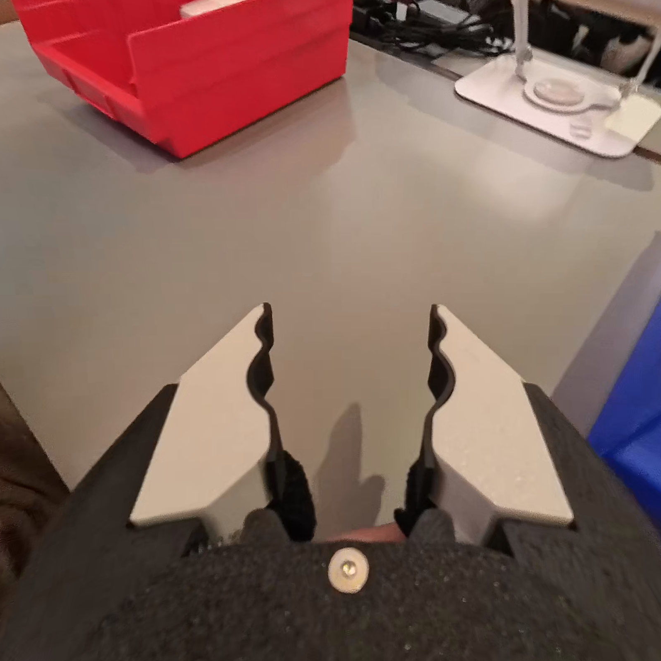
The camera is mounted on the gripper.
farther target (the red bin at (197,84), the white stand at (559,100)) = white stand
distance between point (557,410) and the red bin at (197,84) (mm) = 391
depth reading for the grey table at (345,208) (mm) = 320
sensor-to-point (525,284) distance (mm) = 266
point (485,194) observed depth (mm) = 327
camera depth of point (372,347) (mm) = 240
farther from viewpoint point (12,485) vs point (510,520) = point (12,485)
